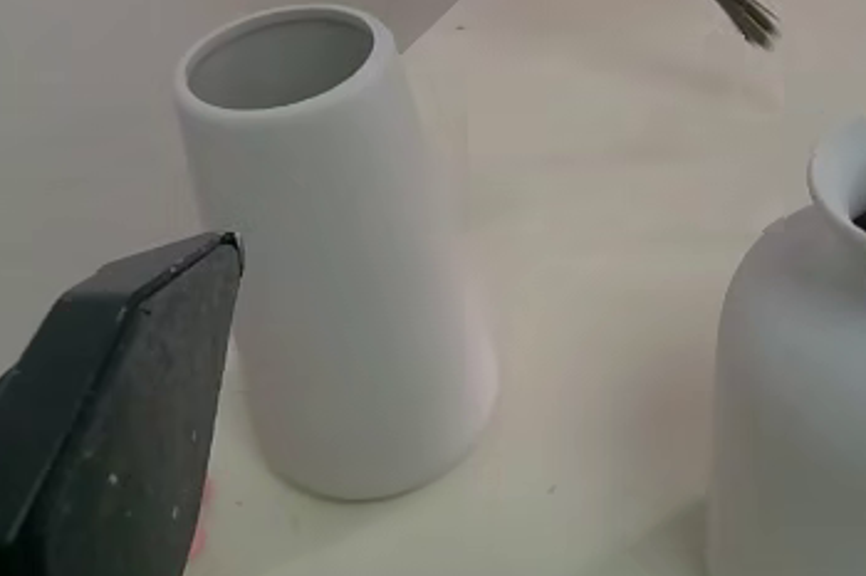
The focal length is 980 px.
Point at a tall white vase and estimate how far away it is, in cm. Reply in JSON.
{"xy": [360, 330], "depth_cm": 26.0}
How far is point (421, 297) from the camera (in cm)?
26.7
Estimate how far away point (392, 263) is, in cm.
25.6
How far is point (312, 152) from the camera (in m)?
0.228
